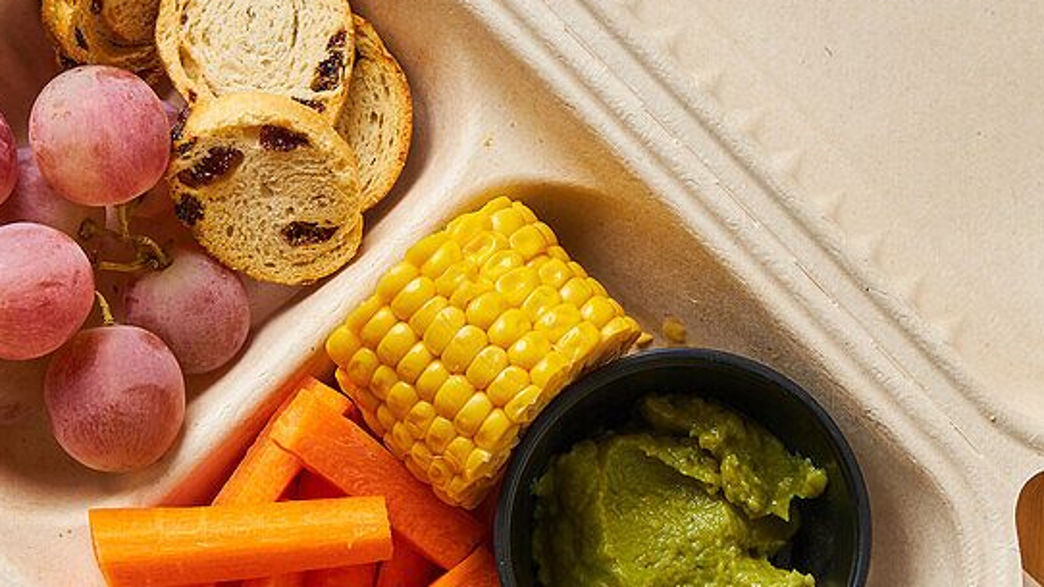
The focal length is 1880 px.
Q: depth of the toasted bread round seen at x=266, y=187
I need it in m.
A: 0.396 meters
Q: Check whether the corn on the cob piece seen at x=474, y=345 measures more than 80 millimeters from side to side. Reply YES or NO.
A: NO
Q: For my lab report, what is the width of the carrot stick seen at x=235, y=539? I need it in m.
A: 0.016 meters
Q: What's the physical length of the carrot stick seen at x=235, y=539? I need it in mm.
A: 61 millimeters
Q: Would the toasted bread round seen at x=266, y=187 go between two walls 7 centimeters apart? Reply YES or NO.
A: YES
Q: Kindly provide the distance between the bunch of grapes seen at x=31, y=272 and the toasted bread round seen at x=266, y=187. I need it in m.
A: 0.052 meters
